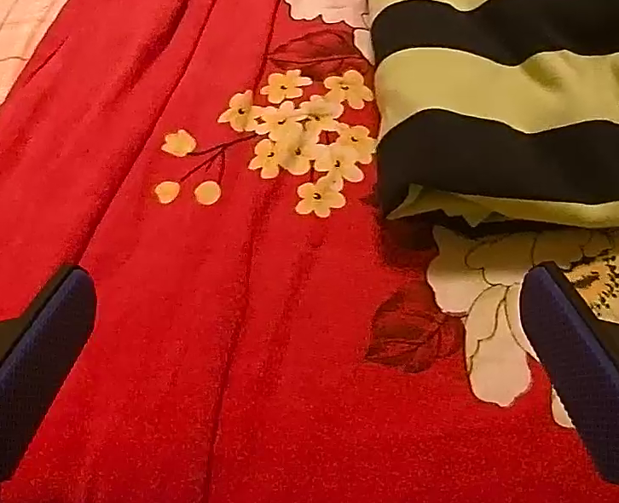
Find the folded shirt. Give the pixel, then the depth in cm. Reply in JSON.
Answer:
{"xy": [536, 70], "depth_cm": 23.5}

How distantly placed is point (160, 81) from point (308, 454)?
0.216 meters

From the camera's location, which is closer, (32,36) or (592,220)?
(592,220)

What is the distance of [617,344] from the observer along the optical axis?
84mm

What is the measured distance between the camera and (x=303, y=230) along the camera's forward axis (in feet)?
0.824

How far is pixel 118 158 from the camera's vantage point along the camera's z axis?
0.259 metres

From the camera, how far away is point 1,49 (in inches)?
12.28

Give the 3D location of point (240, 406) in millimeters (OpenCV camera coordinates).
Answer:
(-28, 66, 215)

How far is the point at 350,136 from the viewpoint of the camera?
0.278m

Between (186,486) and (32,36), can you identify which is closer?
(186,486)

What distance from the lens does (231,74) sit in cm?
29.2

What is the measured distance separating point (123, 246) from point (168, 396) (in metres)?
0.075

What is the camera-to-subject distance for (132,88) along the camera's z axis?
0.283 meters

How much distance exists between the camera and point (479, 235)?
0.252 metres

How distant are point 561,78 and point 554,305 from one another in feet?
0.577

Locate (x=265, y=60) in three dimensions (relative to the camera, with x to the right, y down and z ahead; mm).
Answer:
(-27, -115, 303)

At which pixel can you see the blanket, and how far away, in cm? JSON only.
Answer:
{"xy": [221, 351], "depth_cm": 22.3}

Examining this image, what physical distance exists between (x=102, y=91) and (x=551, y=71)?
24.8 cm

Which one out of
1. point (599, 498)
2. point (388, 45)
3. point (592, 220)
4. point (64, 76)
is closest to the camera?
point (599, 498)
